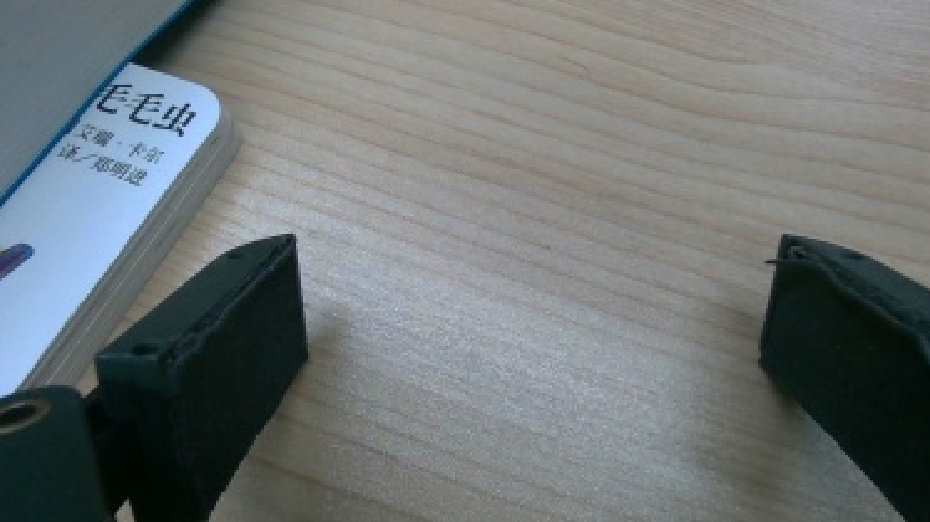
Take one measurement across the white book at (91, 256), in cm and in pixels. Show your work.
Real size ≈ 2.9 cm
Edge pixels: (11, 200), (139, 290)
Size in pixels = √((139 − 11)² + (290 − 200)²) = 156 px
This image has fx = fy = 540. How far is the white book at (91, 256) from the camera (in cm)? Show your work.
Depth = focal length × real size ÷ size in pixels = 540 × 2.9 ÷ 156 = 10.0 cm
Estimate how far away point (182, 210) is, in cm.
10.9
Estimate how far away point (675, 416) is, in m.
0.095
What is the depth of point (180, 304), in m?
0.065
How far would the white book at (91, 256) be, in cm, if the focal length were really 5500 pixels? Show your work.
Depth = focal length × real size ÷ size in pixels = 5500 × 2.9 ÷ 156 = 102.2 cm
